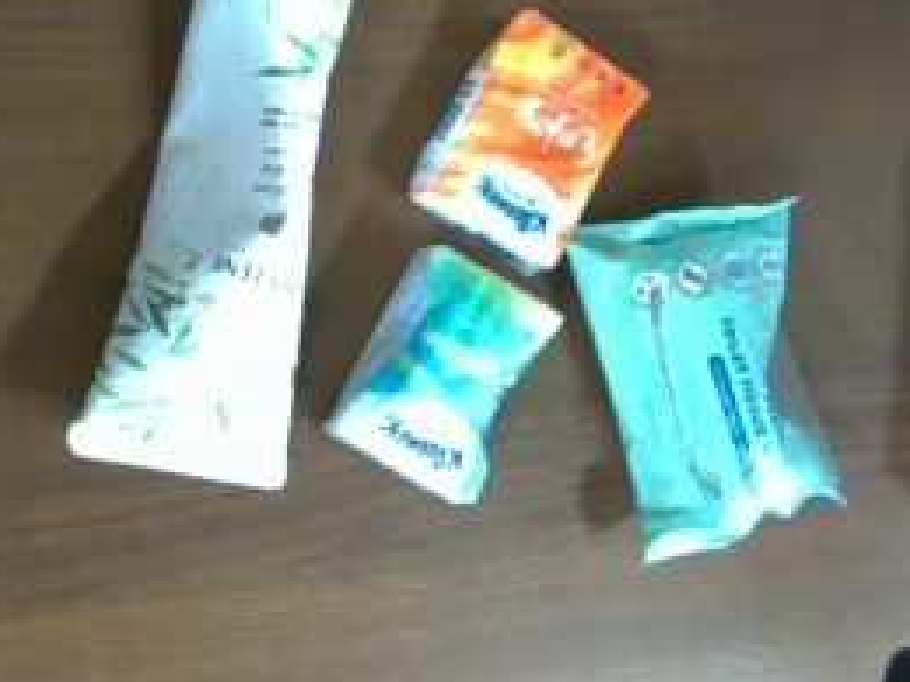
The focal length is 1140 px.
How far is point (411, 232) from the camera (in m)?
0.401
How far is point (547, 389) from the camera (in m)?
0.409
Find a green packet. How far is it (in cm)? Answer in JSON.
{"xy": [677, 271], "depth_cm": 38.6}
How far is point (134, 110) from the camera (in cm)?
38.2
